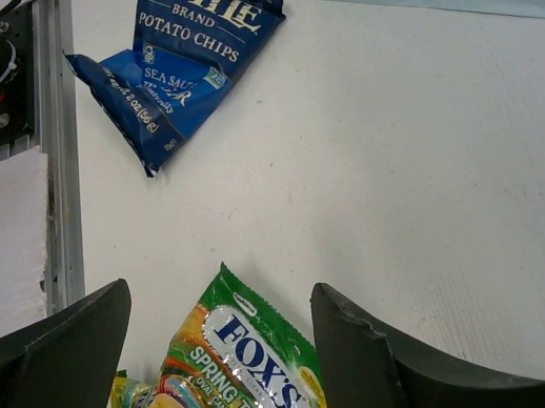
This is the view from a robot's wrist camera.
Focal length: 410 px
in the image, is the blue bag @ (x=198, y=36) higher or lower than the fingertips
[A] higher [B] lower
[A]
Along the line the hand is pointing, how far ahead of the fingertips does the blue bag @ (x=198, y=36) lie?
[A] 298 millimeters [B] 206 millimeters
[A]
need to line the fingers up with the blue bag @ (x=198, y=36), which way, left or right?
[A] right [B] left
[B]
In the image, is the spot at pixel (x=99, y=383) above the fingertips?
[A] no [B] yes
[A]
